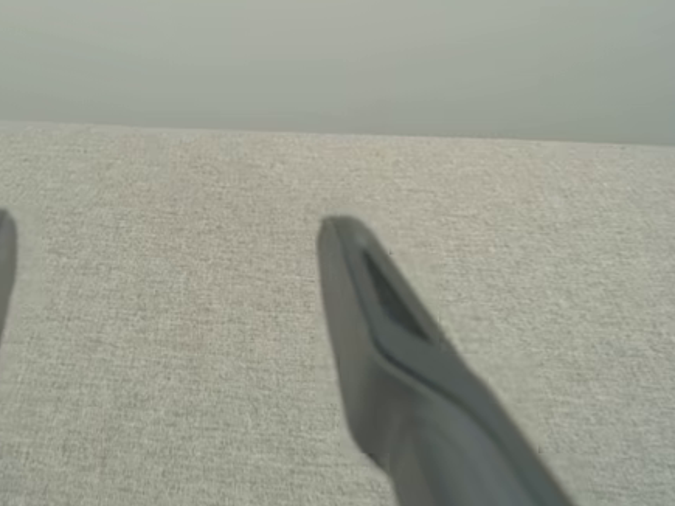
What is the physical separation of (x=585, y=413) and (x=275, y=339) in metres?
0.114

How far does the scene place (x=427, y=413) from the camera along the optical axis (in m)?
0.083

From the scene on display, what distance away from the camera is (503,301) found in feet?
1.171

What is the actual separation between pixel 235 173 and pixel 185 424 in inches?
7.07

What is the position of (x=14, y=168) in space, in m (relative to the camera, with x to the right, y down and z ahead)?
(-0.176, -0.045, 0.394)

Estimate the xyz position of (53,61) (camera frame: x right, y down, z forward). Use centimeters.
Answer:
(-25.1, -17.1, 64.2)

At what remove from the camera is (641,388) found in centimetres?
32.9

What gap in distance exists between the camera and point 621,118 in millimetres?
706

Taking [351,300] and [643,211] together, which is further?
[643,211]

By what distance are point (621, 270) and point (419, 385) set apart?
32.4 cm

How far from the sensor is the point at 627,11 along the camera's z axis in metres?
0.645

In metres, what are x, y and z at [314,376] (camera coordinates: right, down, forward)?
(-0.010, 0.047, 0.304)

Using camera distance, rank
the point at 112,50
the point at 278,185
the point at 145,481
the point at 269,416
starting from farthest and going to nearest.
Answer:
1. the point at 112,50
2. the point at 278,185
3. the point at 269,416
4. the point at 145,481

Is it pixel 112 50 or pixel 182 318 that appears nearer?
pixel 182 318

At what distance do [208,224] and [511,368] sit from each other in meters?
0.145

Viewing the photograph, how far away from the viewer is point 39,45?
63.1cm

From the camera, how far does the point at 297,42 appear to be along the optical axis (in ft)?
2.111

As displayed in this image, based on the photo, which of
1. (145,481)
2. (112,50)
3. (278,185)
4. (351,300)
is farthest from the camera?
(112,50)

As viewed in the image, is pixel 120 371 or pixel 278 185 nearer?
pixel 120 371

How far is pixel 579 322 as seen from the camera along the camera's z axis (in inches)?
13.99

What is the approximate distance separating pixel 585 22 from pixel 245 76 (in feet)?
0.888

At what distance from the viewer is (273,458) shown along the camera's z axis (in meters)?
0.273

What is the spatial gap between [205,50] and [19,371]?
425 millimetres
